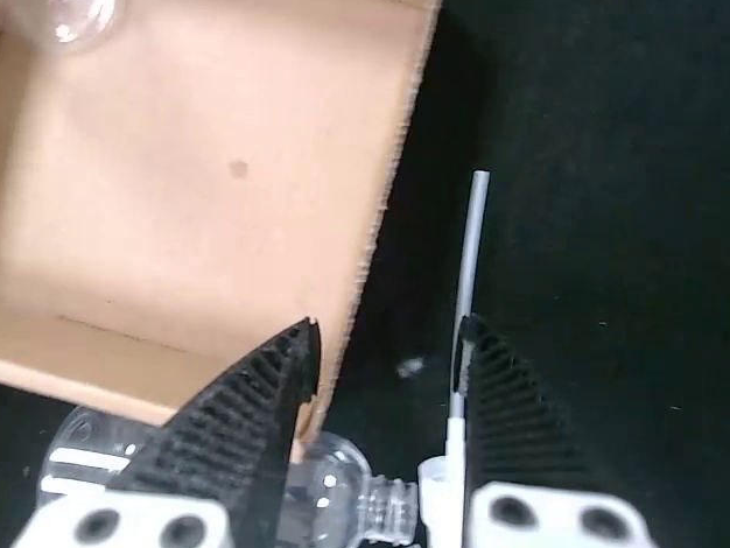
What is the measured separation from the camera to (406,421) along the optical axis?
0.189 meters

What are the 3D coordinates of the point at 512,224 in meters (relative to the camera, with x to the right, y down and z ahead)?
(0.052, -0.018, 0.188)

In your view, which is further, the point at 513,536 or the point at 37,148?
the point at 37,148

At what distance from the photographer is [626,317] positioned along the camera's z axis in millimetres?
186

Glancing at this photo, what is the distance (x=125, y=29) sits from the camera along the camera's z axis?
19.3 centimetres

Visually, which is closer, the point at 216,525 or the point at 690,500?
the point at 216,525

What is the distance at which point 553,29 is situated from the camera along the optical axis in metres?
0.187

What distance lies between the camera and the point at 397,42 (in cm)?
18.9

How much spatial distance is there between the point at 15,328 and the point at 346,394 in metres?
0.113

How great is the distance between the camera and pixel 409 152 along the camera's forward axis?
0.189 meters

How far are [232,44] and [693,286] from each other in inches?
7.26

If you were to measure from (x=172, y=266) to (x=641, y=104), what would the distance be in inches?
6.95

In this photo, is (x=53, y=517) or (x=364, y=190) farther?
(x=364, y=190)

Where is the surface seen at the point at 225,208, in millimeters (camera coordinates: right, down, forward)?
(-51, -24, 191)

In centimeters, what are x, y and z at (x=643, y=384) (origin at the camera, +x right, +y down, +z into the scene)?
(9.7, 3.8, 18.6)

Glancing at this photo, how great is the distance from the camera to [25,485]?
19.4 centimetres

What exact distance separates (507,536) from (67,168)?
0.628 ft

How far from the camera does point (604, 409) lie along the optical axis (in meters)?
0.187

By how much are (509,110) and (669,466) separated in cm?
13.7

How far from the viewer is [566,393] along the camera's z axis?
0.615 ft

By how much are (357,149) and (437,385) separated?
89 millimetres
